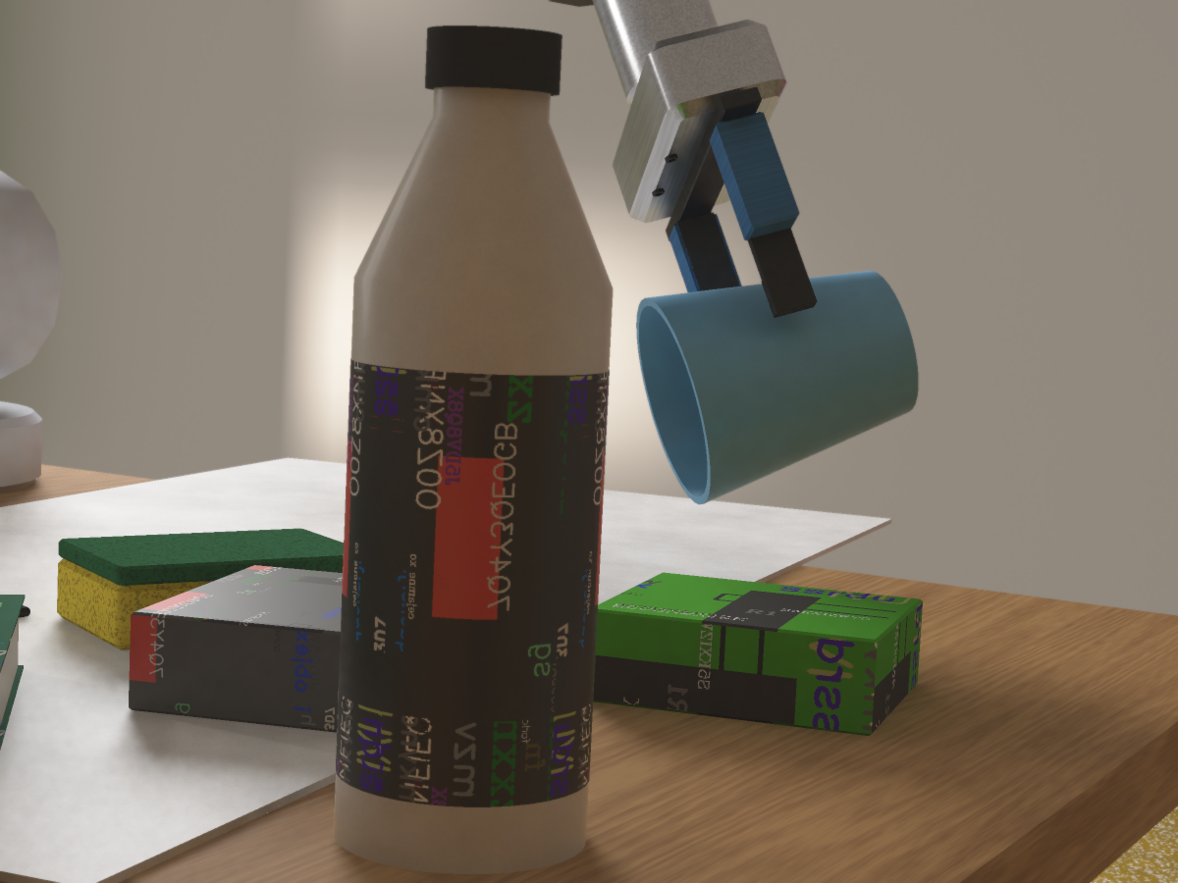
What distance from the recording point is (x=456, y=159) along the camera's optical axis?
460 mm

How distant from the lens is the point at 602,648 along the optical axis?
2.068ft

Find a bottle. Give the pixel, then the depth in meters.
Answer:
(474,484), 0.455 meters

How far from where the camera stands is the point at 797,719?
613 millimetres

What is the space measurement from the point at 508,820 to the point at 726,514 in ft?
1.89

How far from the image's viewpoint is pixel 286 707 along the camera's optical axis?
22.64 inches

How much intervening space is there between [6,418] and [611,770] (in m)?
0.53

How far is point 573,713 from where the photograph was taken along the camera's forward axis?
1.555 feet

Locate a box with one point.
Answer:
(758, 651)

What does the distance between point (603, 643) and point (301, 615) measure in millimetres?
94

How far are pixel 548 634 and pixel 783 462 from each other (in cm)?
33.7

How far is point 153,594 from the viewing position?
66.4cm

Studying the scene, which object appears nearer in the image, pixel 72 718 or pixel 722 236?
pixel 72 718

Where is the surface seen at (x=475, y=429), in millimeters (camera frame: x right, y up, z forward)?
(-24, 3, 453)

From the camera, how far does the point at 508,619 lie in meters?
0.46

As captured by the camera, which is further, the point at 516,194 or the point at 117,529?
the point at 117,529

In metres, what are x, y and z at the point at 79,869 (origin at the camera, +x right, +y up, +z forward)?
(-0.107, -0.090, 0.448)

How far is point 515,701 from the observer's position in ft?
1.52

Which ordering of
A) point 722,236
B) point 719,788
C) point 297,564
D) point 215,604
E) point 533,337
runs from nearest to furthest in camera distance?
point 533,337, point 719,788, point 215,604, point 297,564, point 722,236
